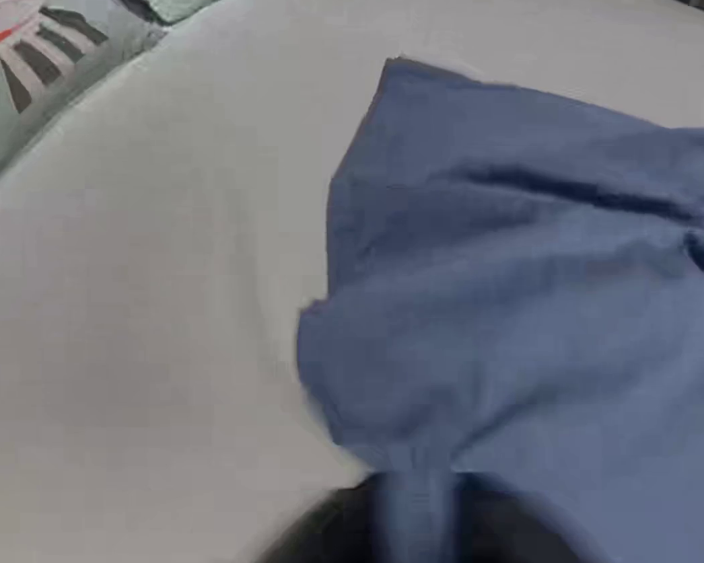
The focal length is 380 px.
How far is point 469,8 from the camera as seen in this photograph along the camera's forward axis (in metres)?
0.409

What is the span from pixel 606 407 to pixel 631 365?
0.024 meters

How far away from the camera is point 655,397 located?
0.129m

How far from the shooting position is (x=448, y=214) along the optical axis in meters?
0.198

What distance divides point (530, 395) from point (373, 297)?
82 mm

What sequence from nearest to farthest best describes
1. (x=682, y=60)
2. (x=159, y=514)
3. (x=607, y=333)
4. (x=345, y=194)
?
(x=159, y=514) < (x=607, y=333) < (x=345, y=194) < (x=682, y=60)

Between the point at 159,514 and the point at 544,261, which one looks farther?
the point at 544,261

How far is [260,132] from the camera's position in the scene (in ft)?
0.817

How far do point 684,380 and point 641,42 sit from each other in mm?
489

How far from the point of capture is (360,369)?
159mm

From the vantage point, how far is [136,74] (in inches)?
16.87

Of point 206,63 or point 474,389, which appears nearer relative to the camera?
point 474,389

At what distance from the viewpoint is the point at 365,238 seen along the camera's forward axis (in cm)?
19.7

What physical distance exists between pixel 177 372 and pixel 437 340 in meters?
0.113

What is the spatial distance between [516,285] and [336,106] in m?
0.179

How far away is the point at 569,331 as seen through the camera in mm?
148

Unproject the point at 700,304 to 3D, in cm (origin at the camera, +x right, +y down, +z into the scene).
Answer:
(17.9, 0.8, 14.1)

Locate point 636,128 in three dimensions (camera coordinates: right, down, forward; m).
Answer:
(0.194, -0.116, 0.207)

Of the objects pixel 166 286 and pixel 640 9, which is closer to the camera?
pixel 166 286

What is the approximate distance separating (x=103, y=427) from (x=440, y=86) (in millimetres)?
291

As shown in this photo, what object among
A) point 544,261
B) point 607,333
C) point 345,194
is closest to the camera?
point 607,333

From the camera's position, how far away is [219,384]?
0.486 ft

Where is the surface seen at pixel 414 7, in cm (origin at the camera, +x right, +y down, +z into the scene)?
(6.3, -36.1, 41.9)
